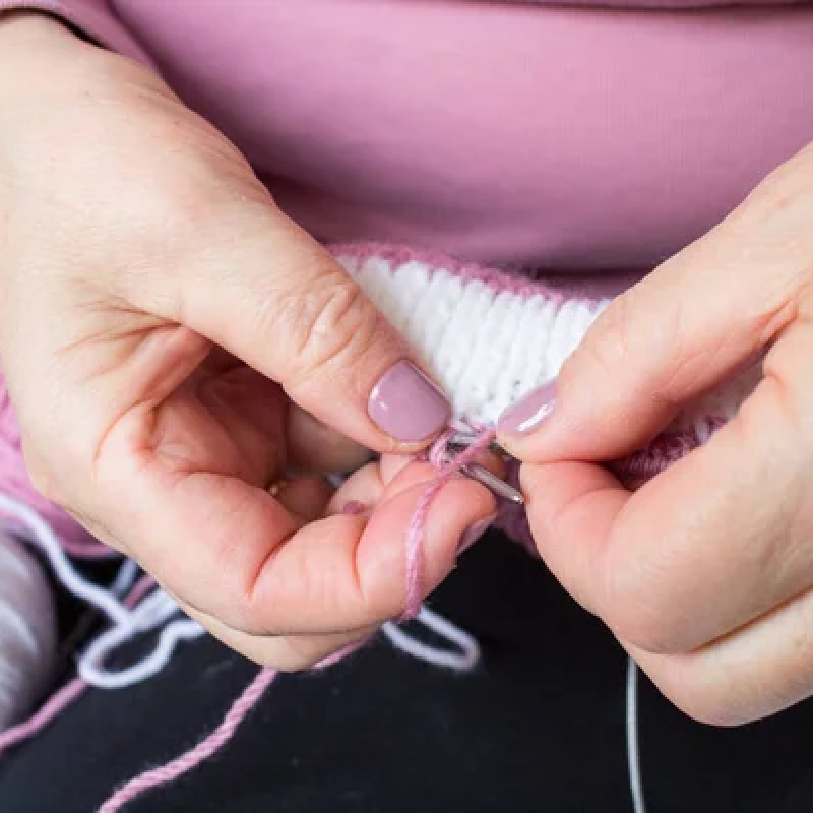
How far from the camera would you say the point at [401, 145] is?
About 0.339 m.

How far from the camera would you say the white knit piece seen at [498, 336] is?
About 0.305 m.

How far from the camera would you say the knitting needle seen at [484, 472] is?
About 0.296 m.

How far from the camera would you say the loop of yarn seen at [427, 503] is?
About 0.283 m.

